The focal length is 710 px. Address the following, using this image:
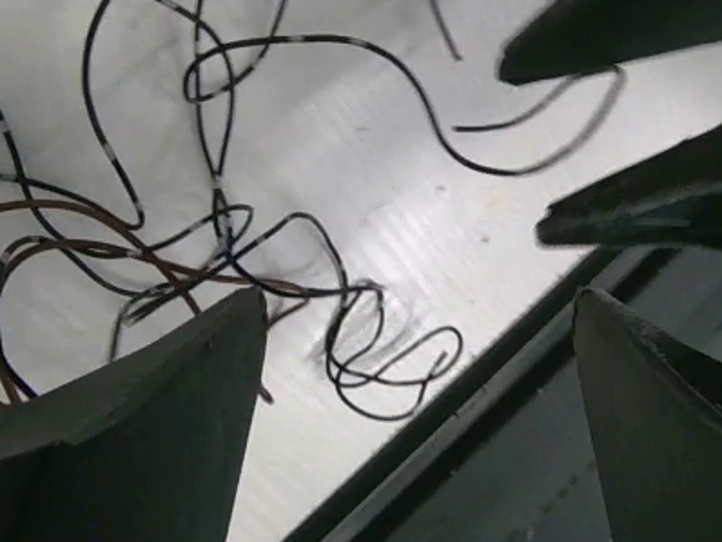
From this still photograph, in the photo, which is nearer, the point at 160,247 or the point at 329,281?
the point at 160,247

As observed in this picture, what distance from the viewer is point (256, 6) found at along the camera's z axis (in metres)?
0.170

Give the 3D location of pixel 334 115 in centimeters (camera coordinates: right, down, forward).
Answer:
(-0.7, -4.2, 19.3)

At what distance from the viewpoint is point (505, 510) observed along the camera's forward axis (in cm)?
30.5

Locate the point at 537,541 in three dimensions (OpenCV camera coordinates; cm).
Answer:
(8.1, 12.3, 32.6)

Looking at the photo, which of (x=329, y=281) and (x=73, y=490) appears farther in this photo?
(x=329, y=281)

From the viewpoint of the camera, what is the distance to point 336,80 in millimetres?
189

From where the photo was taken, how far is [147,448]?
90 millimetres

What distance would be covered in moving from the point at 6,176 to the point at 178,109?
0.040 m

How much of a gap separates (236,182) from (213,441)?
0.289 ft

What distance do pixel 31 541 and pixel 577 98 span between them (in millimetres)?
212

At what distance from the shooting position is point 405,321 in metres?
0.237

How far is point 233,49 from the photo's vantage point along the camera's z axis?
172mm

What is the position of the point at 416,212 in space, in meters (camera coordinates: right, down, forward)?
(0.017, -0.018, 0.220)

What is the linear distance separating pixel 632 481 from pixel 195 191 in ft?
0.409

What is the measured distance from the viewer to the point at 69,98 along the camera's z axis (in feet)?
0.527

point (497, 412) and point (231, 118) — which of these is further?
point (497, 412)

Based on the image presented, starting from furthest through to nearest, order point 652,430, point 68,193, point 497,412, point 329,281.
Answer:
1. point 497,412
2. point 329,281
3. point 68,193
4. point 652,430

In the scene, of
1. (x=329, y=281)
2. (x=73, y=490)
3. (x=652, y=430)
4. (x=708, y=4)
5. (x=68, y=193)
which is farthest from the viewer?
(x=329, y=281)

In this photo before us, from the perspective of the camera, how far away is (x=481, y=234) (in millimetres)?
237

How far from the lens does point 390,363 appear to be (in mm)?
242

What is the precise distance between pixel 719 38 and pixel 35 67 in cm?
15.0
